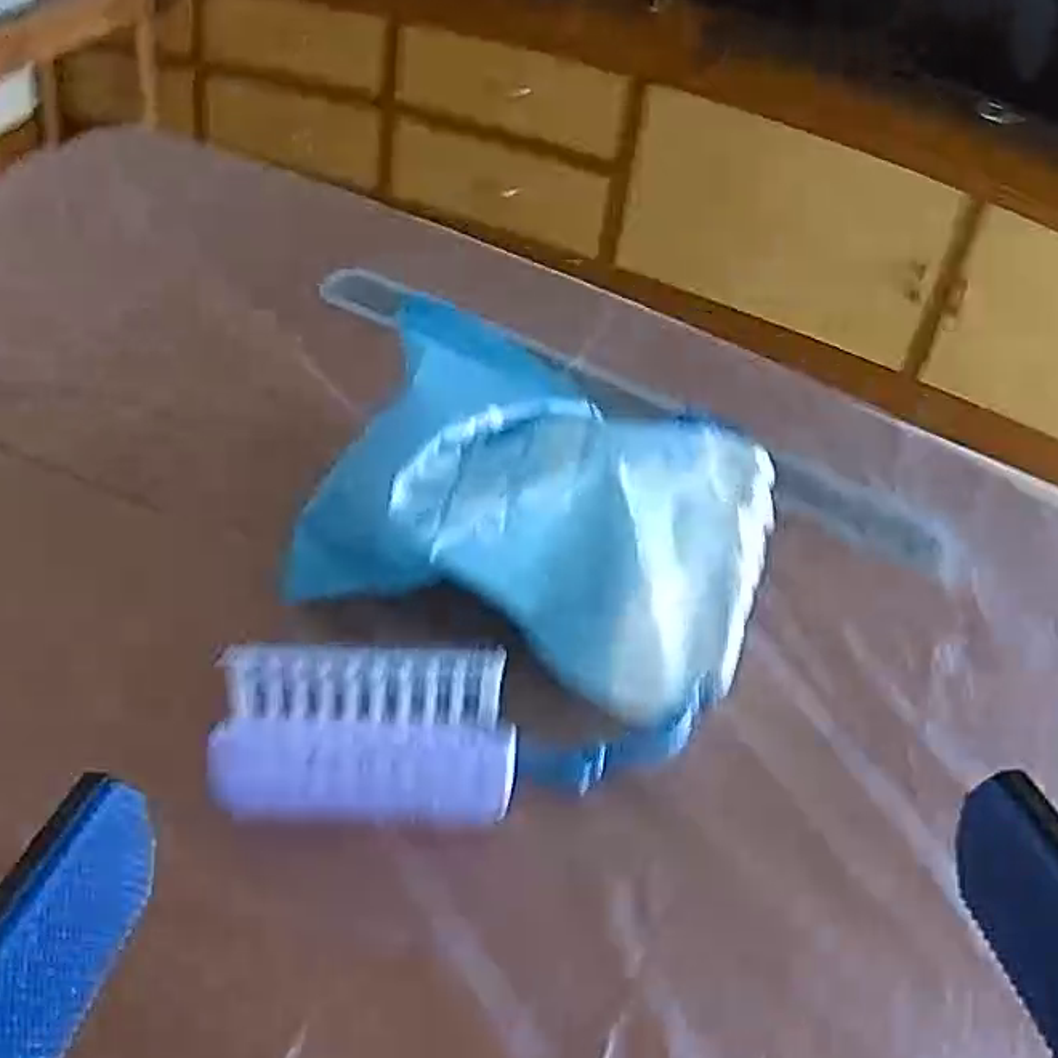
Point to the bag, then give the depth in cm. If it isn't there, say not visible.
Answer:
(563, 545), 24.9cm
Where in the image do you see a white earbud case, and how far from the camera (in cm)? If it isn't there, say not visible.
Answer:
not visible
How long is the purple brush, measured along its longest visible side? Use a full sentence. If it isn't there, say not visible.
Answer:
The object referred to as the purple brush is roughly 7.0cm long.
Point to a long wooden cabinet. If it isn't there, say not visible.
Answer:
(771, 193)
